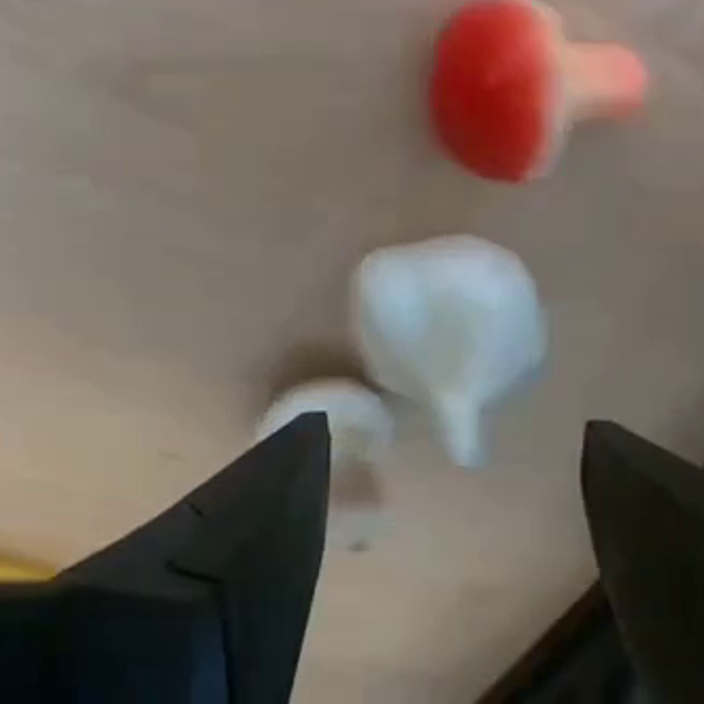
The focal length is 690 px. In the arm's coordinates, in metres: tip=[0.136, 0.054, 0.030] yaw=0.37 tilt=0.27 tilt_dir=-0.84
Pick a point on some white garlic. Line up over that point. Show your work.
White garlic: at (447, 332)
Spot straight below the gripper: (455, 392)
Gap right in the picture ≈ -0.001 m
Gap up in the picture ≈ 0.009 m
Picture right, in the arm's axes = (cos(yaw), sin(yaw)) = (cos(0.37), sin(0.37)) = (0.932, 0.362)
Picture up, in the arm's axes = (-sin(yaw), cos(yaw)) = (-0.362, 0.932)
Move = gap right · picture right + gap up · picture up = -0.001 · (0.932, 0.362) + 0.009 · (-0.362, 0.932) = (-0.004, 0.008) m
Goal = tip + move = (0.136, 0.054) + (-0.004, 0.008) = (0.132, 0.062) m
Length of the move = √((-0.004)² + 0.008²) = 0.009 m
Already lined up (within 0.02 m)? 0.009 < 0.02, so yes
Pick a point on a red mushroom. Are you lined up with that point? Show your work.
Red mushroom: at (513, 84)
Spot straight below the gripper: (455, 392)
Gap right in the picture ≈ 0.007 m
Gap up in the picture ≈ 0.050 m
Picture right, in the arm's axes = (cos(yaw), sin(yaw)) = (cos(0.37), sin(0.37)) = (0.932, 0.362)
Picture up, in the arm's axes = (-sin(yaw), cos(yaw)) = (-0.362, 0.932)
Move = gap right · picture right + gap up · picture up = 0.007 · (0.932, 0.362) + 0.050 · (-0.362, 0.932) = (-0.012, 0.049) m
Goal = tip + move = (0.136, 0.054) + (-0.012, 0.049) = (0.124, 0.103) m
Length of the move = √((-0.012)² + 0.049²) = 0.050 m
Lined up (within 0.02 m)? 0.050 ≥ 0.02, so no
